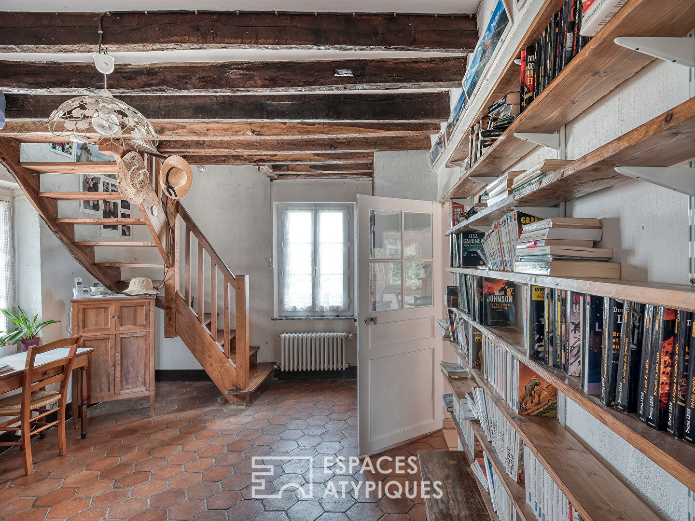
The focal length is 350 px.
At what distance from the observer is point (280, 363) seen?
4.66 metres

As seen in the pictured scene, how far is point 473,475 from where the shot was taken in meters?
1.98

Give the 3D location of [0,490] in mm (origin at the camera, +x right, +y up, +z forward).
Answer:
(-2377, -1574, 2395)

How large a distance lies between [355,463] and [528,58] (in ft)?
9.09

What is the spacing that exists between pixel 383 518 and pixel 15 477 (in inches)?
105

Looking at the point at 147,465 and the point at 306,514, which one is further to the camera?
the point at 147,465

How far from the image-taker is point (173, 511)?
2.19 meters

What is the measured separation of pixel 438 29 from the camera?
1841mm

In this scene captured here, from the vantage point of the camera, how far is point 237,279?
3.76 m

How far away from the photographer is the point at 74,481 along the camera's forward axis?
2.49m

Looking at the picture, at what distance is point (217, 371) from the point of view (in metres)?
3.81

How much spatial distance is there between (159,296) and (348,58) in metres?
3.63

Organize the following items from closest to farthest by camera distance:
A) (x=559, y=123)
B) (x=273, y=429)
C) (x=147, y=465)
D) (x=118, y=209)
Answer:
(x=559, y=123) → (x=147, y=465) → (x=273, y=429) → (x=118, y=209)

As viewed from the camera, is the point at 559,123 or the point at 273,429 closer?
the point at 559,123

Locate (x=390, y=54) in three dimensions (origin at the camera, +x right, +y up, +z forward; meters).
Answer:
(0.26, 1.24, 2.10)

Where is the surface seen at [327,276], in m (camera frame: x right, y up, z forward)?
(-0.28, -0.23, 4.89)

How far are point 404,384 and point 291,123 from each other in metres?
2.46

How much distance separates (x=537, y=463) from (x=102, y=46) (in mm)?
2675

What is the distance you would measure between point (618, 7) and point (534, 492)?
4.42 ft

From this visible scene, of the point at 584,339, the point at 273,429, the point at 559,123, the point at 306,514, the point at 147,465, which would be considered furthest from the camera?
the point at 273,429

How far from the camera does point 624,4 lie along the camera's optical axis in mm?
683

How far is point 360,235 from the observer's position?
9.24 feet

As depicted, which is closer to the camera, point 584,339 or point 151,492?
point 584,339
